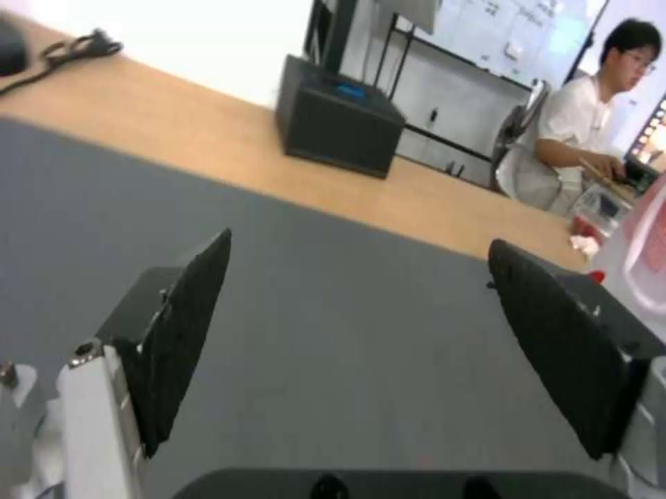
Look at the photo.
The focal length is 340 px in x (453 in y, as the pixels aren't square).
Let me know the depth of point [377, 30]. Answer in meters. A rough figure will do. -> 2.73 meters.
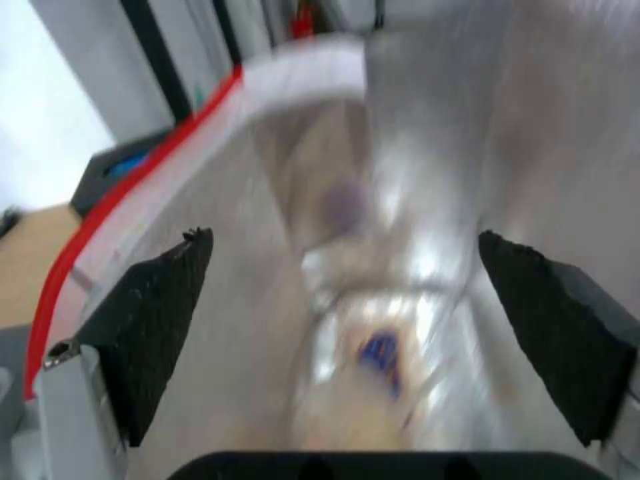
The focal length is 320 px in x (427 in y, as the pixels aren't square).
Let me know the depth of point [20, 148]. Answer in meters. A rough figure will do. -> 0.70 meters.
